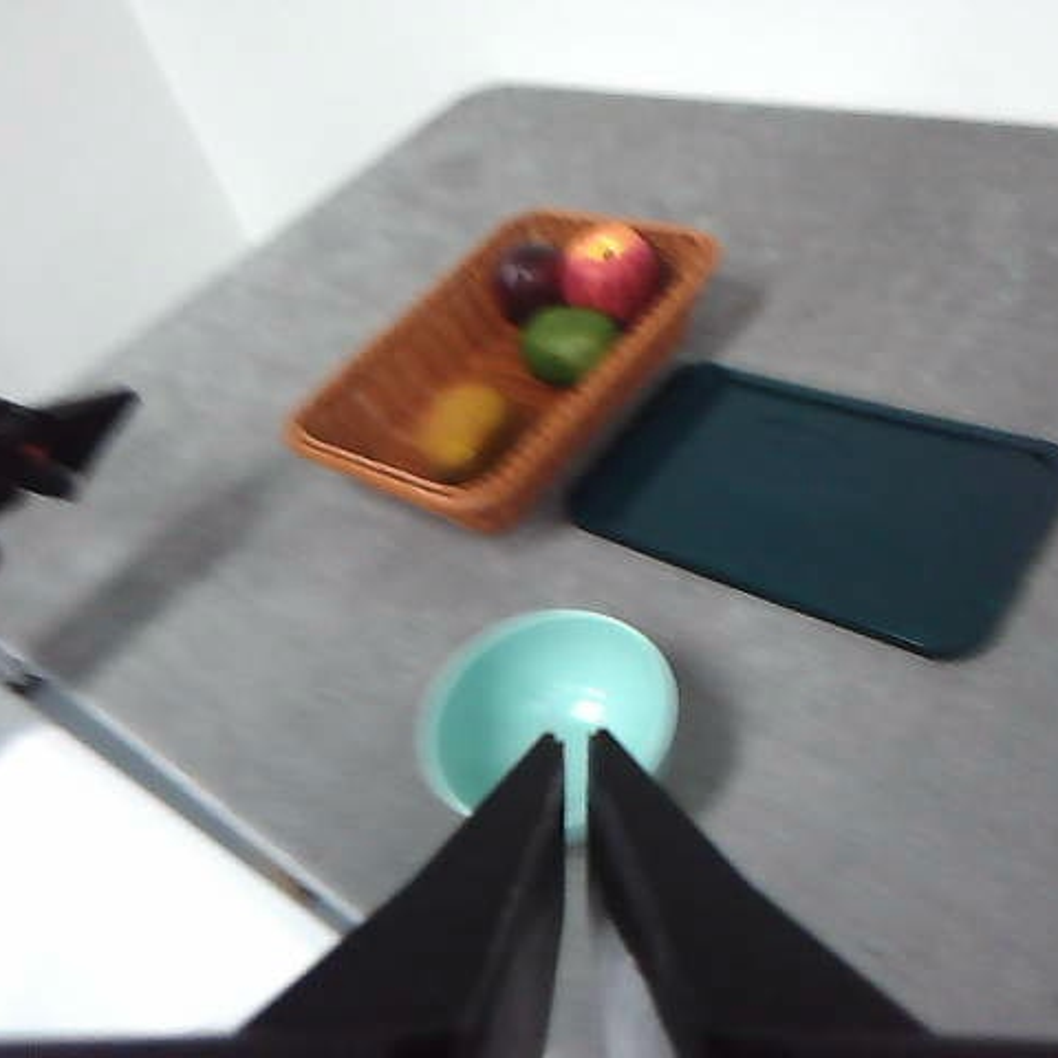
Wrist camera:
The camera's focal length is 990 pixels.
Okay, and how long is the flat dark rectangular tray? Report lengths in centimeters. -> 26.7cm
